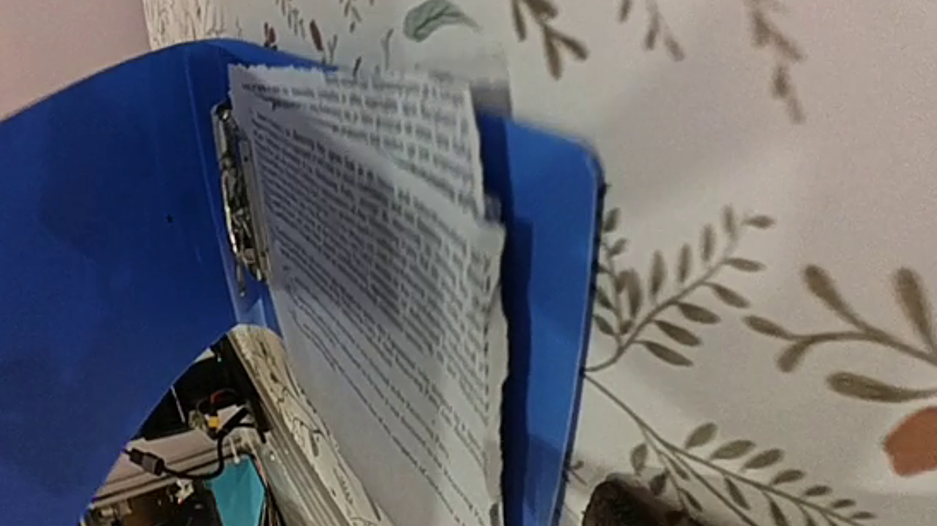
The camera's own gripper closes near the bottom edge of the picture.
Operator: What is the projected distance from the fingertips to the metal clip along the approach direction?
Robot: 15.3 centimetres
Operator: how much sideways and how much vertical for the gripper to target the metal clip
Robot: 6.5 centimetres to the left, then 1.3 centimetres up
